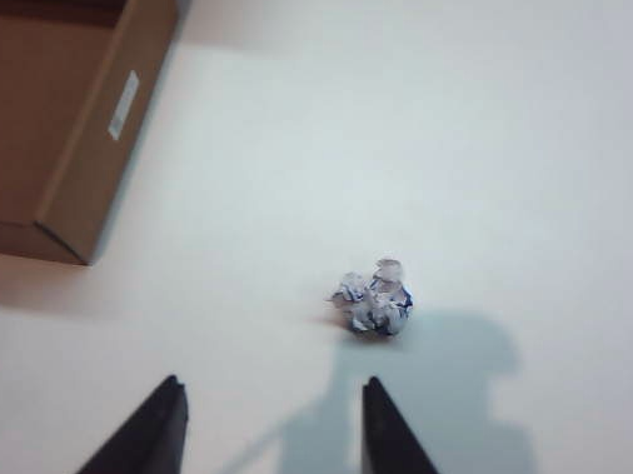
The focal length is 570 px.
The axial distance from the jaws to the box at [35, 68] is 12 inches.
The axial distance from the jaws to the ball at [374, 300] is 6 inches.
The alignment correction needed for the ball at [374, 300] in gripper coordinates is 1 inch right and 5 inches down.
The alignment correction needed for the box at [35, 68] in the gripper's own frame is 8 inches left and 2 inches down.
